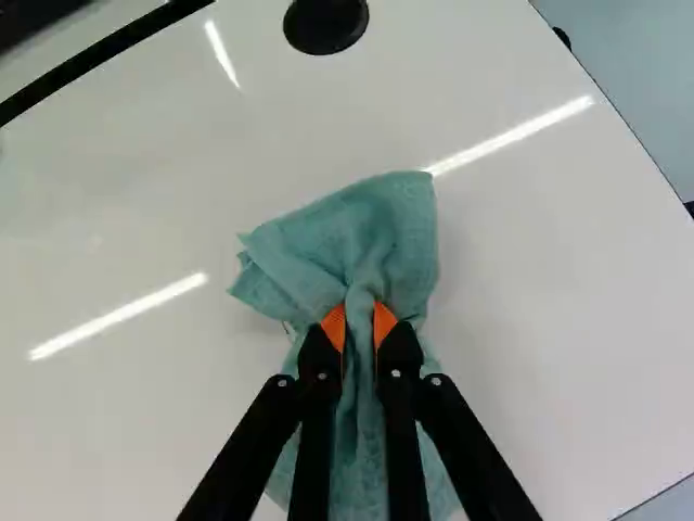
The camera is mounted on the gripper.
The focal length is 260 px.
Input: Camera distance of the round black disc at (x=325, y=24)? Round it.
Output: 26 cm
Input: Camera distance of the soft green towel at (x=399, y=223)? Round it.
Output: 15 cm
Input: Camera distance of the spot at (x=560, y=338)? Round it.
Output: 20 cm
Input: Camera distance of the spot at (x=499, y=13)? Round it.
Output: 24 cm
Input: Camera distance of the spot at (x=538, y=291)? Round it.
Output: 20 cm
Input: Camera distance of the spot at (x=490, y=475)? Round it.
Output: 8 cm
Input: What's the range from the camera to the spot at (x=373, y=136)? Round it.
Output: 24 cm
